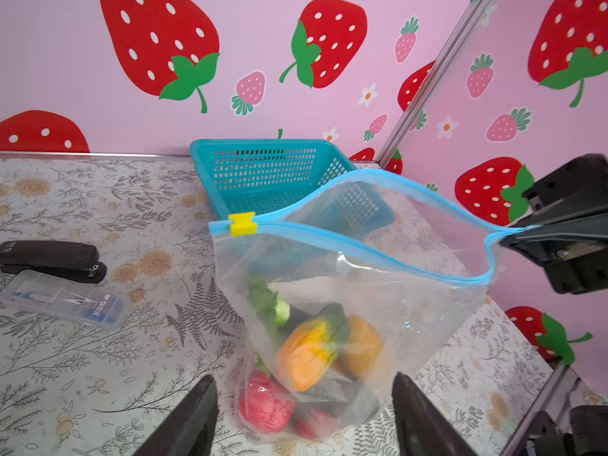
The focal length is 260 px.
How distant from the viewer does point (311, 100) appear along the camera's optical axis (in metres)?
0.679

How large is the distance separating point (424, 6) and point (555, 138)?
16.47 inches

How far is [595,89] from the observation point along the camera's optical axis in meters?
0.547

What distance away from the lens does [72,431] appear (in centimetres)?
26.7

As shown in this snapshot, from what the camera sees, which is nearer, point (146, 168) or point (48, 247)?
point (48, 247)

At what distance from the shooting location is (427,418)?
69mm

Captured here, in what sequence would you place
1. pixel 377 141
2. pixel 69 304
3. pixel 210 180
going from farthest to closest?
1. pixel 377 141
2. pixel 210 180
3. pixel 69 304

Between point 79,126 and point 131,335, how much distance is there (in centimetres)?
38.3

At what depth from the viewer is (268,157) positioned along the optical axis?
22.57 inches

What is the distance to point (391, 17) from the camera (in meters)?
0.624

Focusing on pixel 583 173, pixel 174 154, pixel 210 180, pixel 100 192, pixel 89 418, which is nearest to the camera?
pixel 583 173

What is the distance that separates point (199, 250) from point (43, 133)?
1.091 feet

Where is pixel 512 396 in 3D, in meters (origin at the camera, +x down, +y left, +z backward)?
(0.310, -0.411, -0.502)

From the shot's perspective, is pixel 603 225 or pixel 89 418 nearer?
pixel 603 225

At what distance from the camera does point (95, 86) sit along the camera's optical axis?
46.0cm

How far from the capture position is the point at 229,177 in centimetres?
54.2

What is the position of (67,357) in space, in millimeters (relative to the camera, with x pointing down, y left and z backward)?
(140, 274, -304)

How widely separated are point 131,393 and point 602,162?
51.0 cm

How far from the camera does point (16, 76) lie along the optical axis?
1.336 feet

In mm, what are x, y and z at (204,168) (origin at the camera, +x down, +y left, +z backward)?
(-89, 162, -435)

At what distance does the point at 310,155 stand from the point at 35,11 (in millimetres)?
480

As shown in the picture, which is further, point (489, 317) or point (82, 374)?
point (489, 317)

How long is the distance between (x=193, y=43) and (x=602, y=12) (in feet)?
2.605
